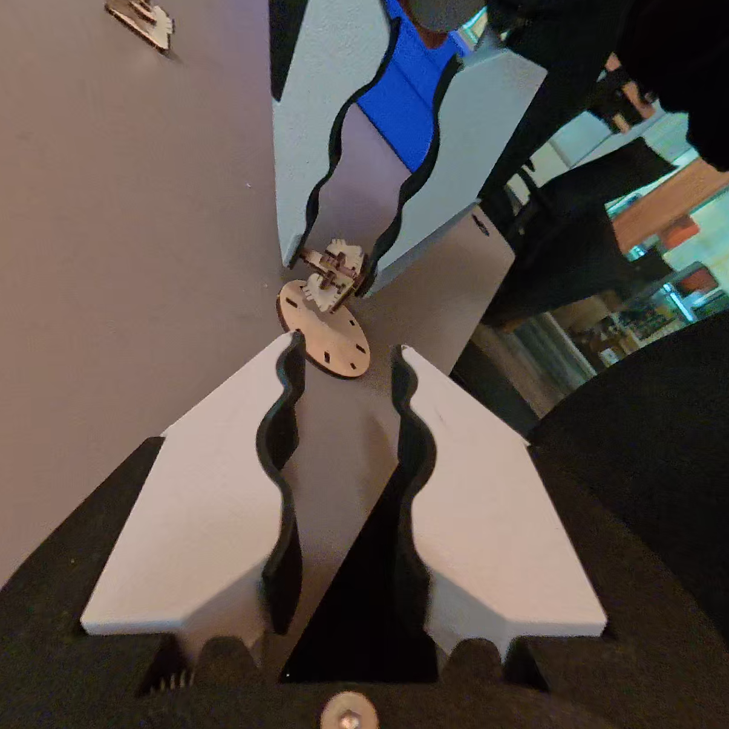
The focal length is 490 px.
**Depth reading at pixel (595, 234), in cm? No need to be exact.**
Estimated at 237 centimetres.

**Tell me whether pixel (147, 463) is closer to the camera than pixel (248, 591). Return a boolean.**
False

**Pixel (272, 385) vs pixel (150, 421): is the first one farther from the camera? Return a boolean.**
False

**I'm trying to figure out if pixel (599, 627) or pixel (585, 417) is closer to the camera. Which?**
Pixel (599, 627), I think.

